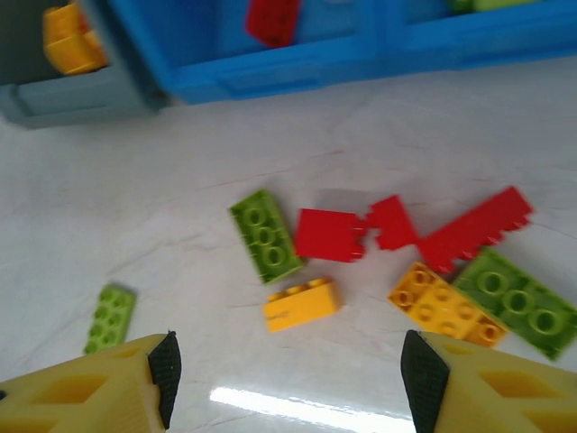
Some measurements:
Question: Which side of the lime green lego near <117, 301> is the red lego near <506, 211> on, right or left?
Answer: right

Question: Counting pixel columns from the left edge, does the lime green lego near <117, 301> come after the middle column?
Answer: no

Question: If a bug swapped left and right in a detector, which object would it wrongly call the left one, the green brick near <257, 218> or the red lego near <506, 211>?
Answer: the red lego

